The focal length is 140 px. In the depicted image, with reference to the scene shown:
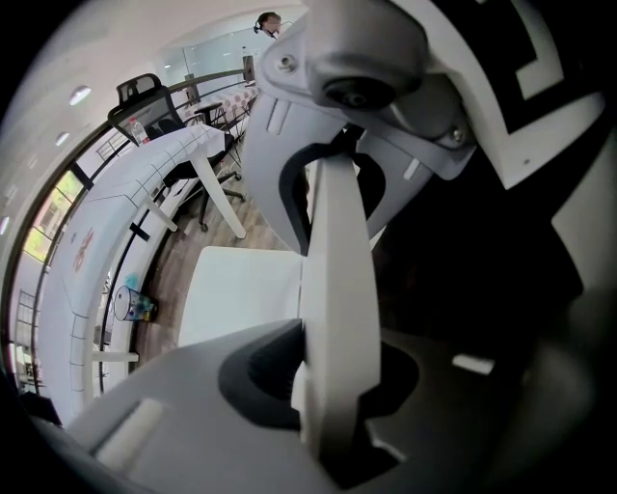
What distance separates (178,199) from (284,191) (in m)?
1.547

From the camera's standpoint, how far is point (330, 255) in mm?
68

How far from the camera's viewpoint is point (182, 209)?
1.069m

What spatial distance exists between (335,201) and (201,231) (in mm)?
1282

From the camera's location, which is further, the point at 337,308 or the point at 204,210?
the point at 204,210

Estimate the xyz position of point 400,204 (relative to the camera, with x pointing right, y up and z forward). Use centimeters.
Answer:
(5.5, 2.6, 7.9)

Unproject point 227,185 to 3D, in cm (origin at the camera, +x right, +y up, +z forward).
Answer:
(-80.2, 58.7, 122.3)

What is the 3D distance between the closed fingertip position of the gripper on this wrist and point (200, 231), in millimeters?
1274

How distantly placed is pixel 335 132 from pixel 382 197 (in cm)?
4.5

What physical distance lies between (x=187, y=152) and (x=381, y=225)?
62.2 centimetres

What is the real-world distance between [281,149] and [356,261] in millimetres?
63

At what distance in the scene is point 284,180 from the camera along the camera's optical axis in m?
0.070

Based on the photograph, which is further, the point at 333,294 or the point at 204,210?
the point at 204,210

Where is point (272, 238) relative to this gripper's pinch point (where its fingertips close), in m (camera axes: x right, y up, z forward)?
(-0.276, 0.110, 0.886)

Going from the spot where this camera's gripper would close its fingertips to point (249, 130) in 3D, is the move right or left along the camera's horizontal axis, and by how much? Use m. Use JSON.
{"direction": "left", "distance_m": 0.035}

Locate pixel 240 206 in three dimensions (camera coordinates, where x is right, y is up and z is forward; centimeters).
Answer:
(-58.0, 33.1, 111.2)

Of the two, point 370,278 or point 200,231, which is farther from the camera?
point 200,231

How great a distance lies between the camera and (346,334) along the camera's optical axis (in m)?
0.052

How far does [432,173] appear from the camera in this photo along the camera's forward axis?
0.061m

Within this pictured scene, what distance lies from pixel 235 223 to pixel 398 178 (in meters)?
0.956

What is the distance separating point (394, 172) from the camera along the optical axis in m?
0.065

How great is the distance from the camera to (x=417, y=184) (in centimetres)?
6.7

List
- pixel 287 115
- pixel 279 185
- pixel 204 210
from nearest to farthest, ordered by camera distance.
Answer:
1. pixel 287 115
2. pixel 279 185
3. pixel 204 210

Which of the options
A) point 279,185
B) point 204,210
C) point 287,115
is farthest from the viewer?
point 204,210

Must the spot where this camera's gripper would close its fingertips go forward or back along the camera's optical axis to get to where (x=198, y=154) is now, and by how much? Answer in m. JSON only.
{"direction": "forward", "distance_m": 0.326}

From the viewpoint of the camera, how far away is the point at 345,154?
88 mm

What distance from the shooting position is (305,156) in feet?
0.199
